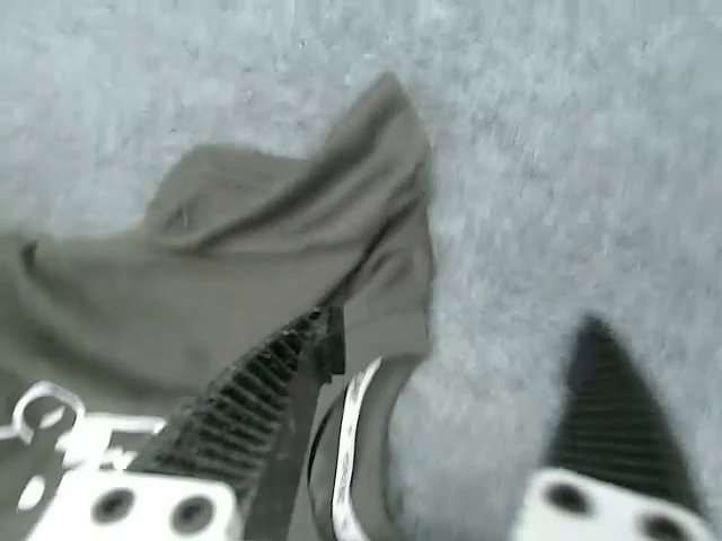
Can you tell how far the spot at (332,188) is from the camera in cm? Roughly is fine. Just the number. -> 23
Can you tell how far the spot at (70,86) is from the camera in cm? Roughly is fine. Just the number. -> 23
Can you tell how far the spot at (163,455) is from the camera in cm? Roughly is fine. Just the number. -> 8
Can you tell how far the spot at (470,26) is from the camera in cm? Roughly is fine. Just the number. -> 24
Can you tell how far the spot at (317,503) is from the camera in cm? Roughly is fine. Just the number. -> 24
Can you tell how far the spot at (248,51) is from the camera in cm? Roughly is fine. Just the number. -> 23
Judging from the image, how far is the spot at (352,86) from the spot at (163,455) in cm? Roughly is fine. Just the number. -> 19
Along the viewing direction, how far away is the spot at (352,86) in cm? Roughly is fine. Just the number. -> 23
